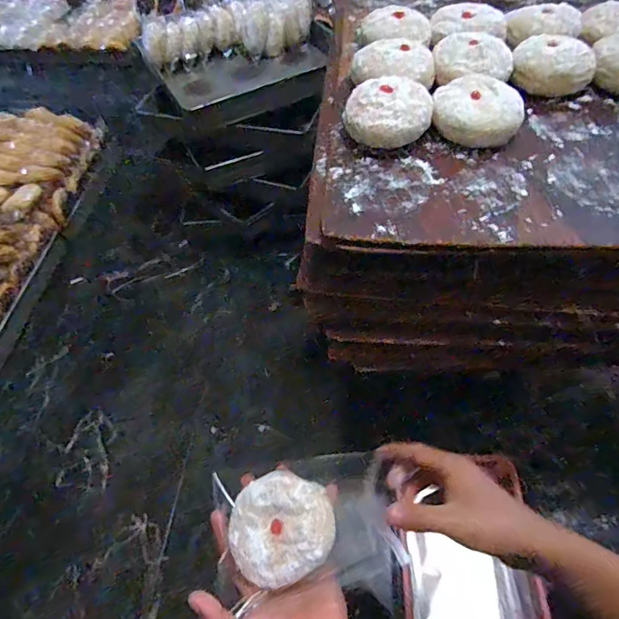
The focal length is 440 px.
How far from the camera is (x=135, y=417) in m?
0.915

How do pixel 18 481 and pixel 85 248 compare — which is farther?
pixel 85 248

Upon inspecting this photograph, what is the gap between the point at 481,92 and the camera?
43.3 centimetres

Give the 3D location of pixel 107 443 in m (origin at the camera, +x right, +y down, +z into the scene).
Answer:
(-0.389, 0.258, 0.883)

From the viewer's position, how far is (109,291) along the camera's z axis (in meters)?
1.130

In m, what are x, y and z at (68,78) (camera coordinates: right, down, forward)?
(-0.939, -0.904, 1.759)

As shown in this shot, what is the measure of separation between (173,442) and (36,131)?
3.002ft

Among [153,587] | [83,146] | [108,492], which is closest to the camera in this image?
[153,587]

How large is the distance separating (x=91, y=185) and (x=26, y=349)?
0.480 m

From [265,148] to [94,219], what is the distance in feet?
1.719

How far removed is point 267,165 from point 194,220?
8.72 inches

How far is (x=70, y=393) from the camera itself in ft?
3.169

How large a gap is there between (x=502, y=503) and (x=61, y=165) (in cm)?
126.3

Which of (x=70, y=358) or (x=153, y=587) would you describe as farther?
(x=70, y=358)

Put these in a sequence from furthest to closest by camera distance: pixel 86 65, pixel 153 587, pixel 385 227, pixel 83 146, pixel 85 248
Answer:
pixel 86 65, pixel 83 146, pixel 85 248, pixel 153 587, pixel 385 227

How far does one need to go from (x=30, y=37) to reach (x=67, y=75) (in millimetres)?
242

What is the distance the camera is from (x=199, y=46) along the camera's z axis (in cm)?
110.4

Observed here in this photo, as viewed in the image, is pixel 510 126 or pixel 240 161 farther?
pixel 240 161

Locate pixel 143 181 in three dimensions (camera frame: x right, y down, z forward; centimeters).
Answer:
(-46.4, -36.1, 125.7)

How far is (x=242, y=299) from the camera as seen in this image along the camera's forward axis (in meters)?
1.043

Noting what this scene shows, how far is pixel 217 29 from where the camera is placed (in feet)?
3.618

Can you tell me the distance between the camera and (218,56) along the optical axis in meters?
1.122

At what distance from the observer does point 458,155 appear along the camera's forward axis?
43.5cm
